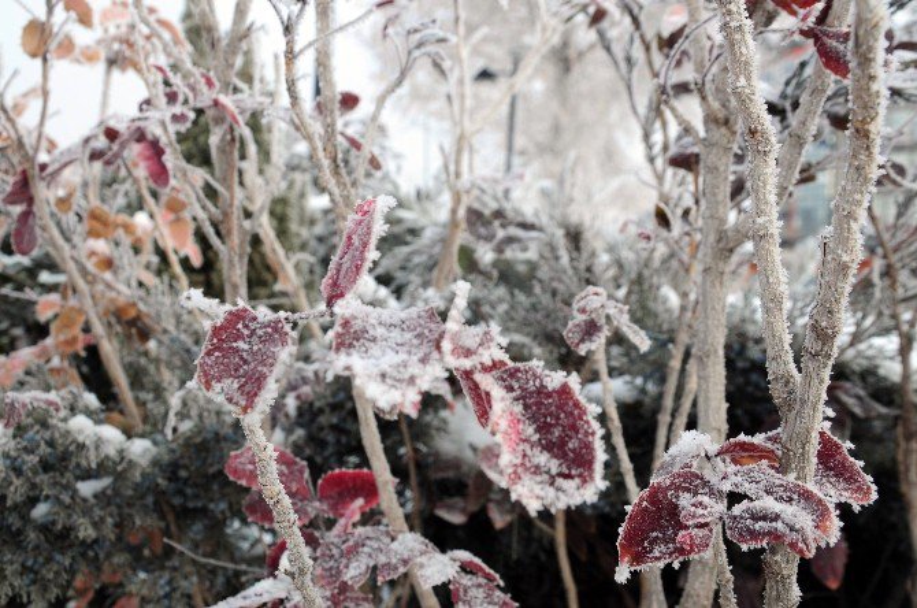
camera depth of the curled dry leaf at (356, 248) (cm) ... 29.4
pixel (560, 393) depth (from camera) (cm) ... 28.0
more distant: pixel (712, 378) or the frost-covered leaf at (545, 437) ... pixel (712, 378)
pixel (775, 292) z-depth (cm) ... 33.2
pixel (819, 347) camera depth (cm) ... 31.1
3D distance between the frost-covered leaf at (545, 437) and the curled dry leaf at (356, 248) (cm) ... 8.6
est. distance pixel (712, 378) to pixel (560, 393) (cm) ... 17.2
